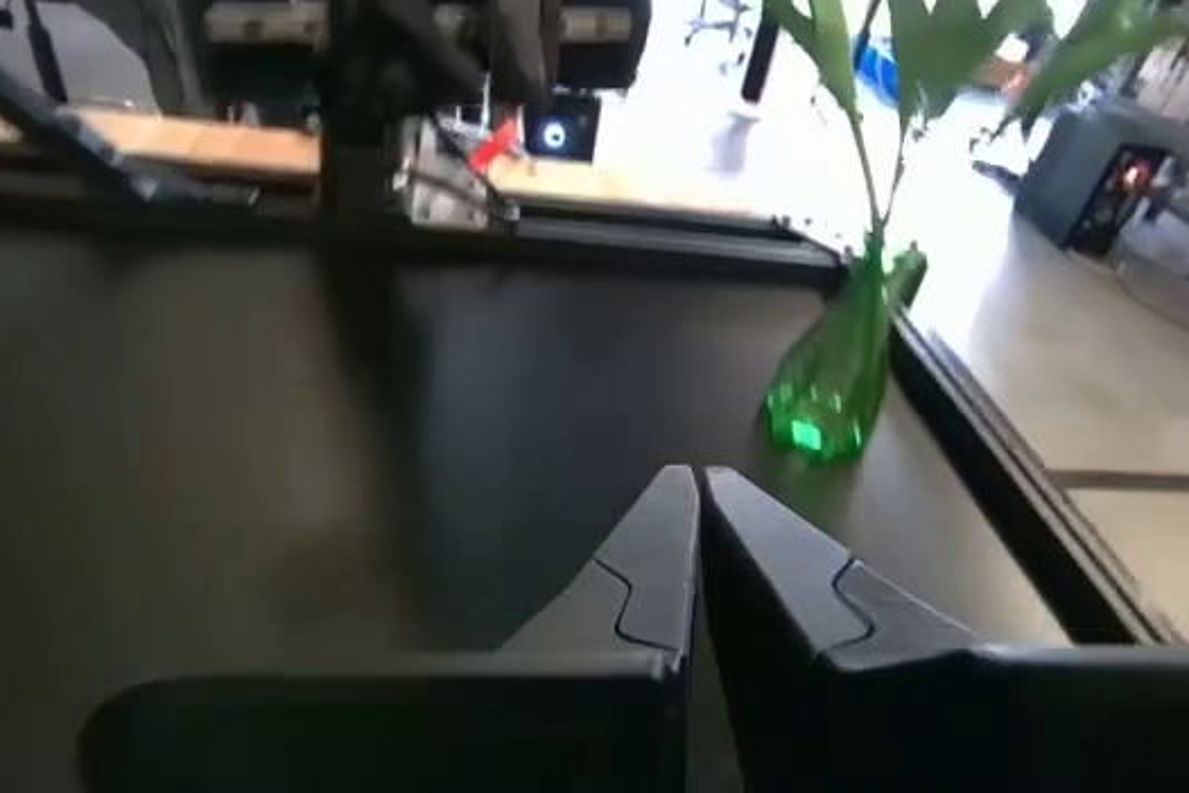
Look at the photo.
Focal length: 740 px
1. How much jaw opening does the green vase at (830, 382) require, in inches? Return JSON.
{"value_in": 1.9}
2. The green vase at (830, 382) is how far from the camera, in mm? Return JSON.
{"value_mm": 405}
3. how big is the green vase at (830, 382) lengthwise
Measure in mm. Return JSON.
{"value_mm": 118}
